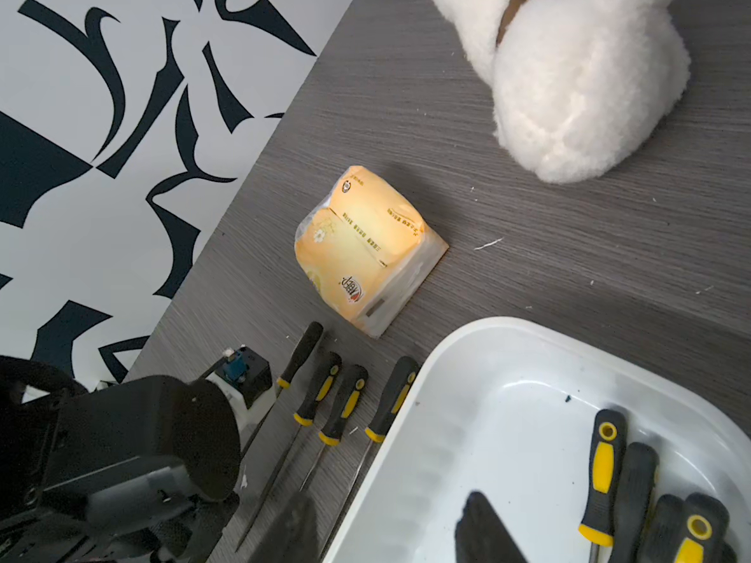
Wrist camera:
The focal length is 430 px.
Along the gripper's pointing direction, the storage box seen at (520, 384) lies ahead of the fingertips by 14.5 cm.
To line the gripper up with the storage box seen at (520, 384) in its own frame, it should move 7.7 cm to the right and 9.1 cm down.
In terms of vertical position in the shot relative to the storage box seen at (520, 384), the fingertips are further down.
